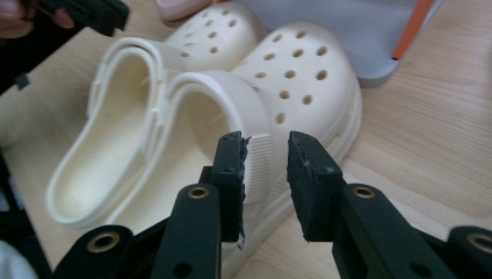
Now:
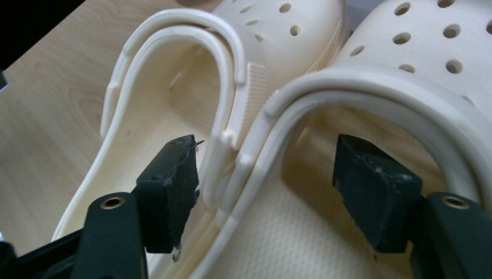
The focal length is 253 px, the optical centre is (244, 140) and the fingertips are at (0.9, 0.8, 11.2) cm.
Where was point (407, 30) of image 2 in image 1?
[274, 52]
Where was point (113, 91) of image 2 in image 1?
[97, 86]
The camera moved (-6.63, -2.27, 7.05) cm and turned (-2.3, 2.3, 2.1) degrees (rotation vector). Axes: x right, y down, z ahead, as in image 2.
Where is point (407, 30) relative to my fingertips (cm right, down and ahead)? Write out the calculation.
Match in image 1: (274, 52)
Lens distortion: small
Without the rotation = (274, 52) rotated by (2.3, -2.3, -2.1) degrees = (261, 40)
Shift in x = 261 - 407 = -146 px
Pixels from centre = 261 - 244 = 17 px
Depth = (focal length * move right - pixels from centre * move ahead) / shift = (253 * (-6.63) - 17 * 7.05) / (-146) = (-1677.39 - 119.85) / (-146) = -1797.24 / (-146) = 12.3 cm
Right of the camera = (x - centre x) * depth / focal length = (407 - 244) * 12.3 / 253 = 7.9 cm
Down from the camera = (y - centre y) * depth / focal length = (30 - 140) * 12.3 / 253 = -5.3 cm
Offset = (right, down, depth) - fingertips = (7.9, -5.3, 12.3) - (0.9, 0.8, 11.2) = (7.0, -6.1, 1.1) cm
If I closed now, would that point be between the fingertips? no
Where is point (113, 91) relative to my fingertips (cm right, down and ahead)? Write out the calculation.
Match in image 1: (97, 86)
Lens distortion: small
Without the rotation = (97, 86) rotated by (2.3, -2.3, -2.1) degrees = (79, 80)
Shift in x = 79 - 113 = -34 px
Pixels from centre = 79 - 244 = -165 px
Depth = (focal length * move right - pixels from centre * move ahead) / shift = (253 * (-6.63) - (-165) * 7.05) / (-34) = (-1677.39 - (-1163.25)) / (-34) = -514.14 / (-34) = 15.1 cm
Right of the camera = (x - centre x) * depth / focal length = (113 - 244) * 15.1 / 253 = -7.8 cm
Down from the camera = (y - centre y) * depth / focal length = (91 - 140) * 15.1 / 253 = -2.9 cm
Offset = (right, down, depth) - fingertips = (-7.8, -2.9, 15.1) - (0.9, 0.8, 11.2) = (-8.7, -3.7, 3.9) cm
If I closed now, would that point be between the fingertips? no
